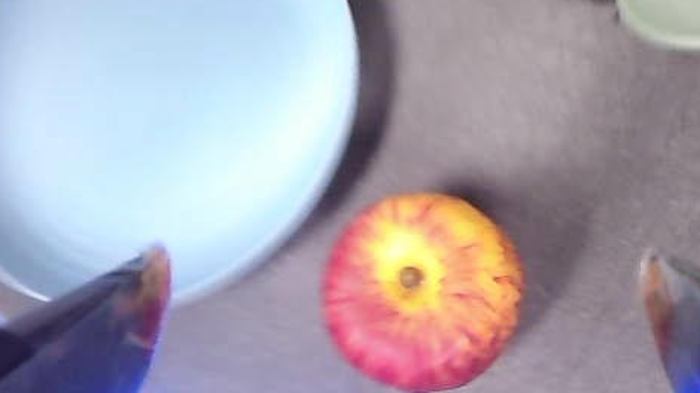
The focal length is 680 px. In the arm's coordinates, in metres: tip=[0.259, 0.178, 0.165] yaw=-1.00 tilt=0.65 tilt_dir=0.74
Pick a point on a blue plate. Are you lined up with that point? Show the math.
Blue plate: pixel (146, 69)
Going straight down, the gripper lands at: (442, 291)
Error right in the picture ≈ -0.148 m
Error up in the picture ≈ 0.107 m
Picture right, in the arm's axes = (cos(yaw), sin(yaw)) = (cos(-1.00), sin(-1.00)) = (0.540, -0.841)
Picture up, in the arm's axes = (-sin(yaw), cos(yaw)) = (0.841, 0.540)
Move = error right * picture right + error up * picture up = -0.148 * (0.540, -0.841) + 0.107 * (0.841, 0.540) = (0.010, 0.182) m
Goal = tip + move = (0.259, 0.178) + (0.010, 0.182) = (0.269, 0.360) m
Distance to move = sqrt(0.010^2 + 0.182^2) = 0.182 m
Lined up (within 0.02 m)? 0.182 >= 0.02, so no
